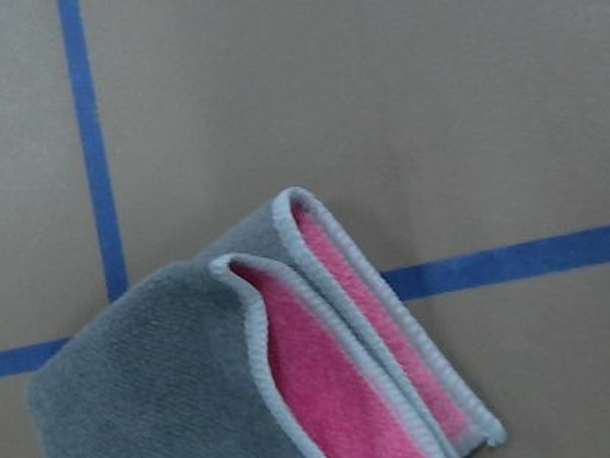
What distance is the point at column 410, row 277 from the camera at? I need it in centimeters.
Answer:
20.9 cm
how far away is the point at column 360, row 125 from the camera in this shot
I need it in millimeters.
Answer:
218 mm
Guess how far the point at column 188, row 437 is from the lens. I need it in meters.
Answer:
0.218 m
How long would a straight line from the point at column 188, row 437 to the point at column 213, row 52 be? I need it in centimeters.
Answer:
13.1 cm
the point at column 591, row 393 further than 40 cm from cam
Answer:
no
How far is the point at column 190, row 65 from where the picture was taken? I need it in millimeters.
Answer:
247 mm
